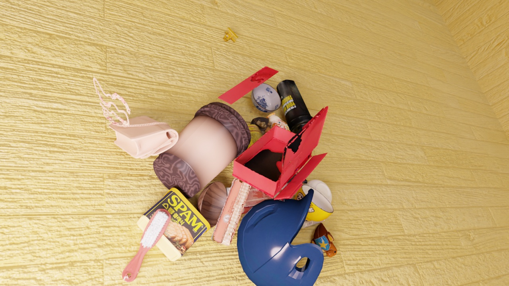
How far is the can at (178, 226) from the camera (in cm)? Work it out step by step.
Edges: (154, 204), (192, 245)
True size across the line of sight ≈ 13.1 cm
Apparent size = √((192 − 154)² + (245 − 204)²) = 56 px
Focal length ≈ 360 px
Distance from the camera = focal length × true size ÷ apparent size = 360 × 13.1 ÷ 56 = 84.2 cm
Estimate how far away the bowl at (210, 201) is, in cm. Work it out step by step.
Edges: (222, 183), (206, 220)
True size across the line of sight ≈ 10.4 cm
Apparent size = √((222 − 206)² + (220 − 183)²) = 40 px
Distance from the camera = focal length × true size ÷ apparent size = 360 × 10.4 ÷ 40 = 93.6 cm
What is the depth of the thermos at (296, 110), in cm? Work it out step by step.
Edges: (278, 83), (302, 129)
True size across the line of sight ≈ 18.2 cm
Apparent size = √((302 − 278)² + (129 − 83)²) = 52 px
Distance from the camera = focal length × true size ÷ apparent size = 360 × 18.2 ÷ 52 = 126.0 cm
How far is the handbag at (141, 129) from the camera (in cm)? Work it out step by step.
Edges: (93, 82), (178, 137)
True size across the line of sight ≈ 23.8 cm
Apparent size = √((178 − 93)² + (137 − 82)²) = 101 px
Distance from the camera = focal length × true size ÷ apparent size = 360 × 23.8 ÷ 101 = 84.8 cm
